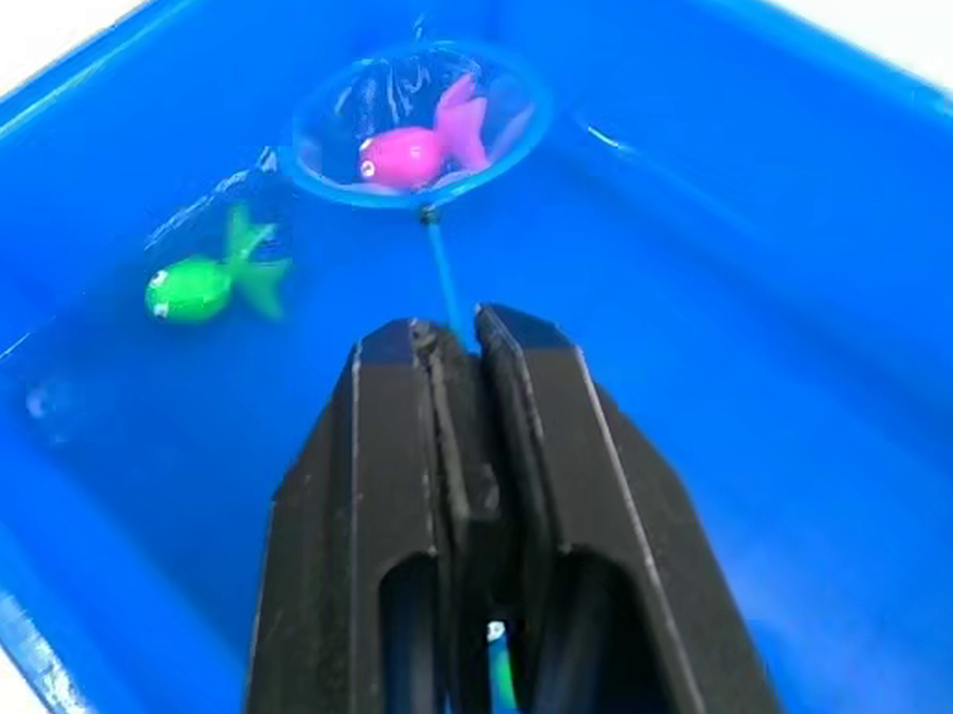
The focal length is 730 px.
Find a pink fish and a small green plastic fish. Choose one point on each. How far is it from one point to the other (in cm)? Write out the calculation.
Pink fish: at (400, 160), depth ≈ 18.6 cm
Small green plastic fish: at (191, 289), depth ≈ 19.3 cm
Difference in the image plane ≈ 6.5 cm
Depth difference = 19.3 − 18.6 = 0.7 cm
Distance = √(difference in the image plane² + depth difference²) = √(6.5² + 0.7²) = 6.5 cm
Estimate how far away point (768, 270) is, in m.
0.191
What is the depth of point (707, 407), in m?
0.178
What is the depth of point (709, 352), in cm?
18.4
